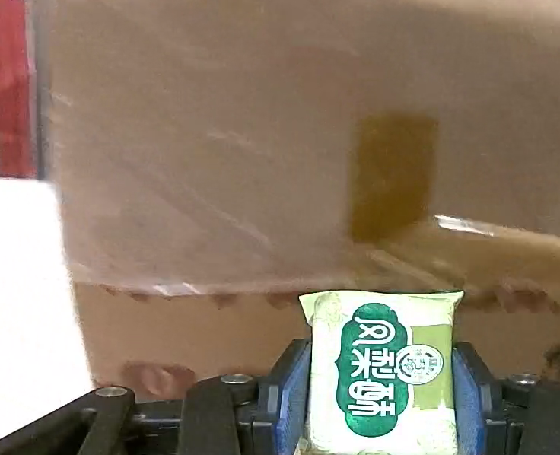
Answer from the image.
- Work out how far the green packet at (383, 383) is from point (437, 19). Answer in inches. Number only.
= 4.6
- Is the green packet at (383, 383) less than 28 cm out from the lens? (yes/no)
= yes
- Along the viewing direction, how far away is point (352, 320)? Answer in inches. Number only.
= 5.5
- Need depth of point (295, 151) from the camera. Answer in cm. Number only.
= 19.8
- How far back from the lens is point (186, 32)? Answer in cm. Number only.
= 17.8
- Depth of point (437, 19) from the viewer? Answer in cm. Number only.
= 17.3
